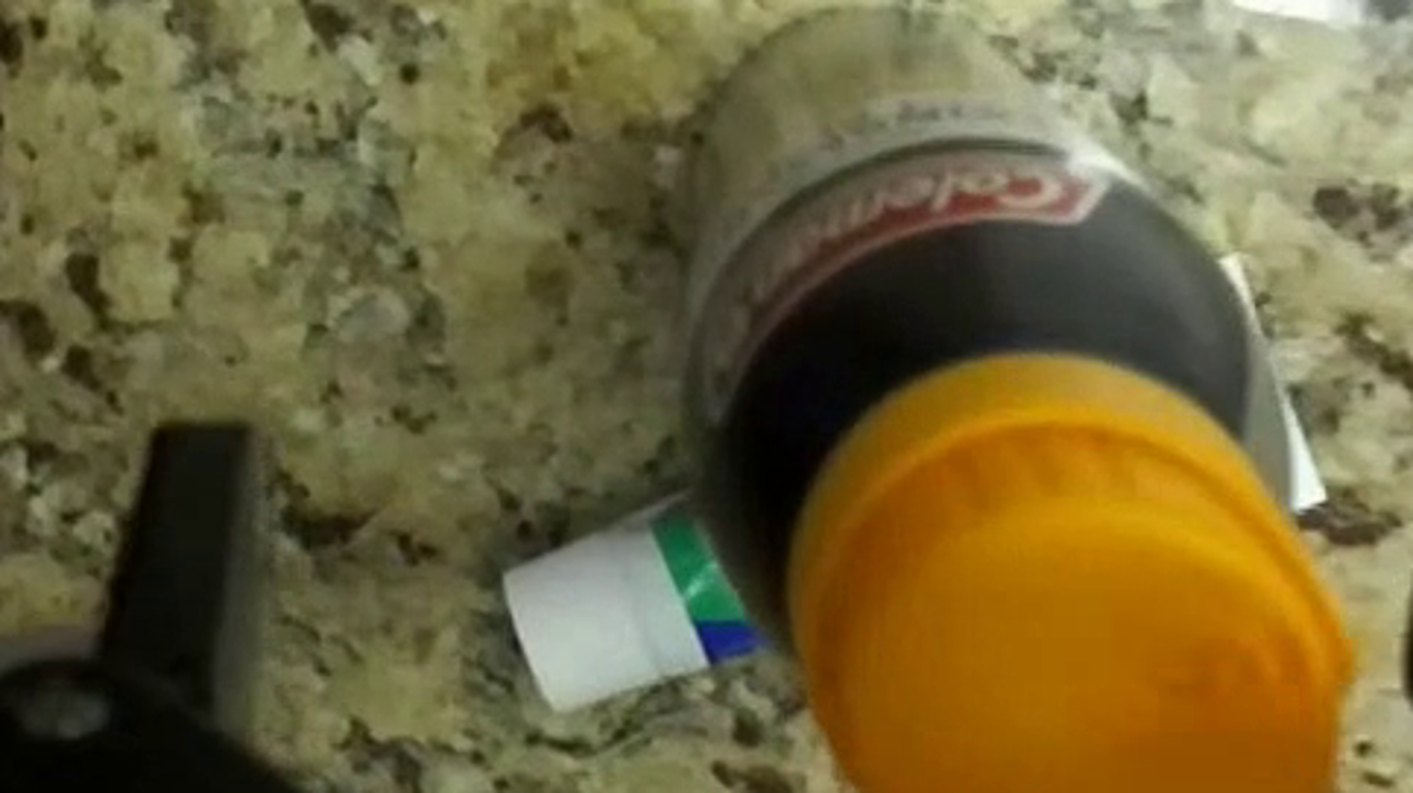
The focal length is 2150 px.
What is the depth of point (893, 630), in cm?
13.0
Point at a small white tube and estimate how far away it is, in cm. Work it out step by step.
Location: (624, 607)
Opposite edges: (592, 533), (659, 683)
Span in pixels = √((659 - 592)² + (683 - 533)²) = 164 px
Actual span ≈ 2.4 cm
Distance from the camera = focal length · actual span / span in pixels = 2150 · 2.4 / 164 = 31.5 cm
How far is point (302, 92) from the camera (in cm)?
33.2
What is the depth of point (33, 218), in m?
0.342
